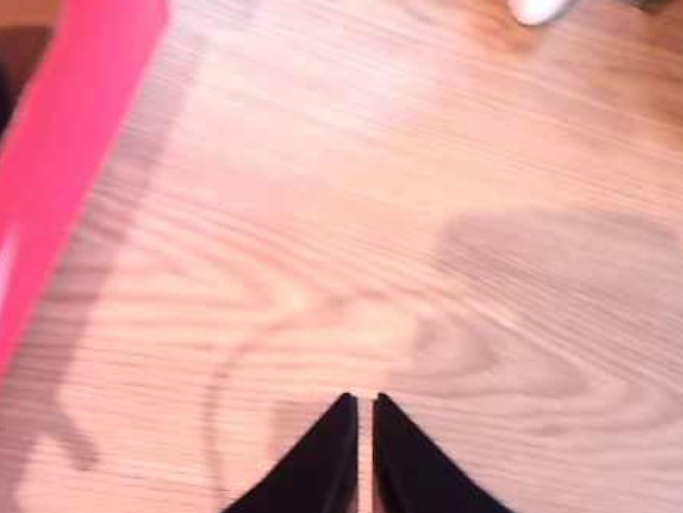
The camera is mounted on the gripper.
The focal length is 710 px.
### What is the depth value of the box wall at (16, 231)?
229 millimetres

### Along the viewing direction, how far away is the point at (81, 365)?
276 millimetres

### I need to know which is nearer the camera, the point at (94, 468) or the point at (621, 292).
The point at (94, 468)

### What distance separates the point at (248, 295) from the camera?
290 millimetres

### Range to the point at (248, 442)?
277 millimetres

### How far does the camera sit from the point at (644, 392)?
301 millimetres

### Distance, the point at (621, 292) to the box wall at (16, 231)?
242 millimetres

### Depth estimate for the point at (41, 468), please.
267 millimetres

